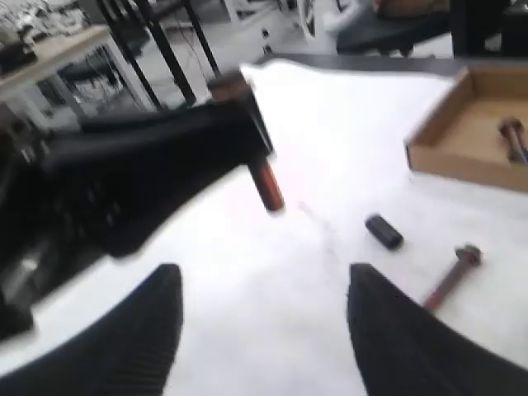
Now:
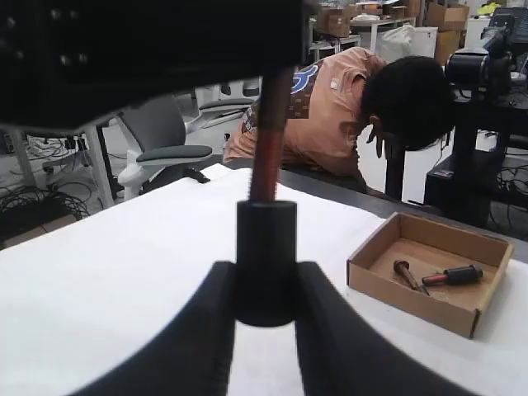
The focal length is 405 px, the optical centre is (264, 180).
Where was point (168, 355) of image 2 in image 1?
on the gripper
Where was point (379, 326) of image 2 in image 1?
[458, 213]
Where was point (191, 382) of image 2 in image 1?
on the gripper
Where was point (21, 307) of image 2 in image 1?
hidden
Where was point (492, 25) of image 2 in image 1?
out of view
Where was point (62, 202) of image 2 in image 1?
hidden
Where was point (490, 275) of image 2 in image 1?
out of view
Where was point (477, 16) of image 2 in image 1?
out of view
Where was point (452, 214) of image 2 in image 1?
out of view
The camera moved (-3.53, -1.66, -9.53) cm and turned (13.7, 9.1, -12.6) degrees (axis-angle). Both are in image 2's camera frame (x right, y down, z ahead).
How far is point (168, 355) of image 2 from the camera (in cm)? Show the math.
Match in image 1: it moves with the camera, so can't triangulate
Depth by eye ≈ 7.2 cm
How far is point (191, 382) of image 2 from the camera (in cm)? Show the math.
Match in image 1: it moves with the camera, so can't triangulate
Depth by eye ≈ 6.3 cm
